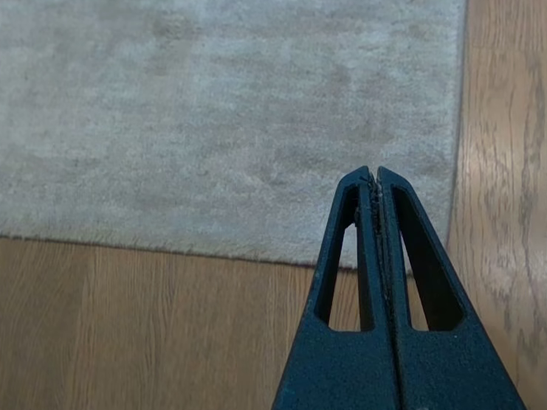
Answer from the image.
1. How far away from the viewer does the spot at (x=291, y=76) sit, in cm? Reply in plain English.
The depth of the spot at (x=291, y=76) is 69.8 centimeters.
2. distance camera the spot at (x=251, y=287)
Give it in cm. Reply in plain English.
From the viewpoint of this photo, the spot at (x=251, y=287) is 66.2 centimeters away.
3. Can you tell how far the spot at (x=472, y=167) is from the camera, in cm? Reply in plain English.
The depth at the spot at (x=472, y=167) is 63.8 centimeters.
4. Tell me if the spot at (x=54, y=287) is beyond 30 centimeters from the camera. (Y/N)
Y
